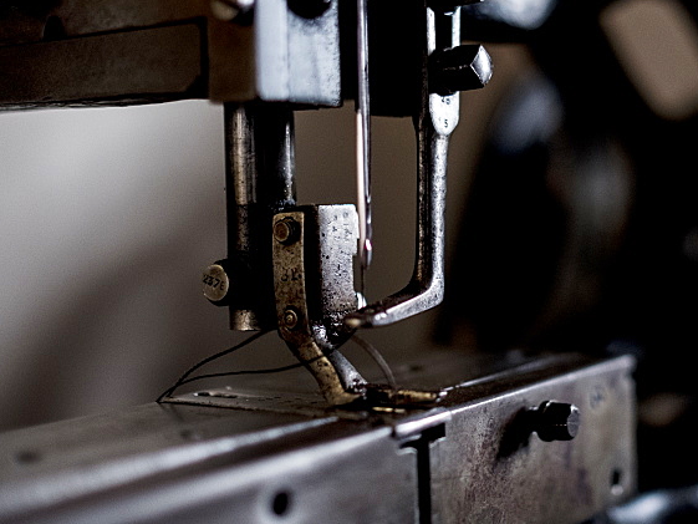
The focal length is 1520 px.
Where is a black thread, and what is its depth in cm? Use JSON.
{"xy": [270, 371], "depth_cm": 25.9}
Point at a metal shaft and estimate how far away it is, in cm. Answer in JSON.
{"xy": [255, 196], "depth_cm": 23.8}
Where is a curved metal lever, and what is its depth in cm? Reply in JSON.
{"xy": [424, 222], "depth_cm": 24.4}
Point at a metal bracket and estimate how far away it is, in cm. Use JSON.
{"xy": [300, 306], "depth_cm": 23.4}
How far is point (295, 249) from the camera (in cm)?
23.3
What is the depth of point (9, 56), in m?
0.248
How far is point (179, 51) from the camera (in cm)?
22.7
